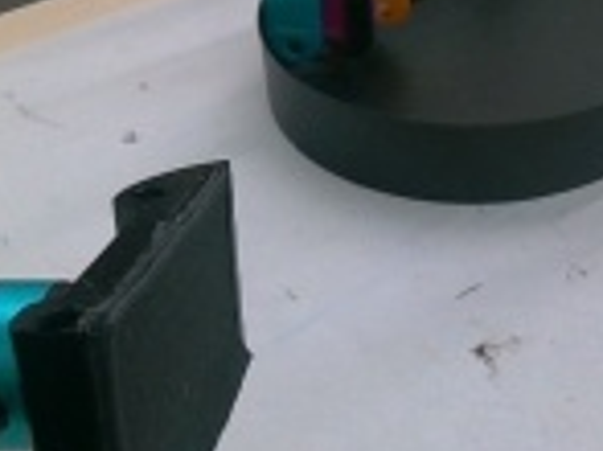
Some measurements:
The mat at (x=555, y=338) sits 229 millimetres from the camera.
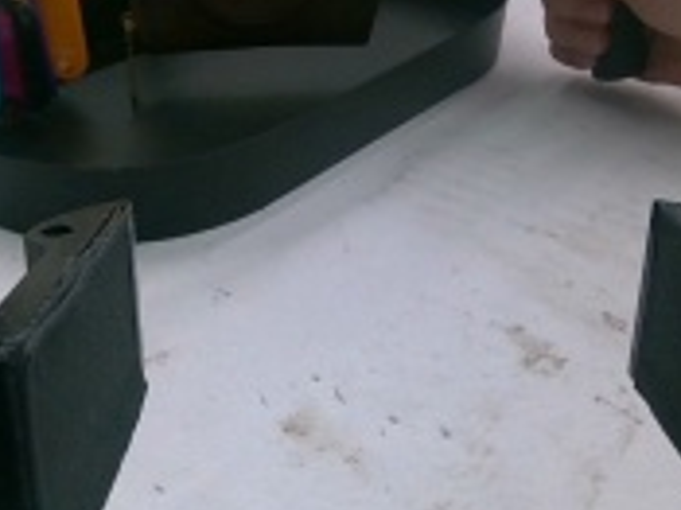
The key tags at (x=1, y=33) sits 316 millimetres from the camera.
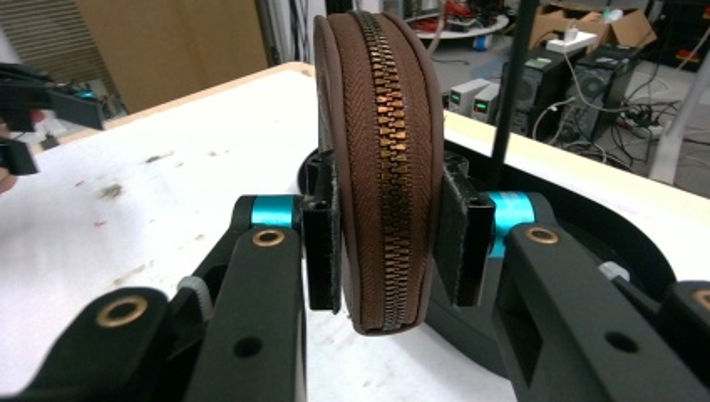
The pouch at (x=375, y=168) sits 92 millimetres from the camera.
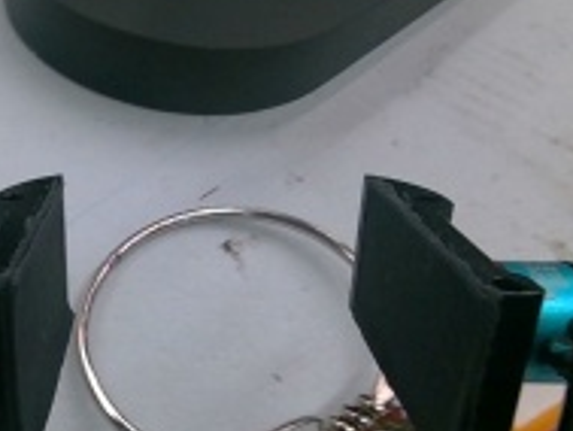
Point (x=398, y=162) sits 250 millimetres from the camera.
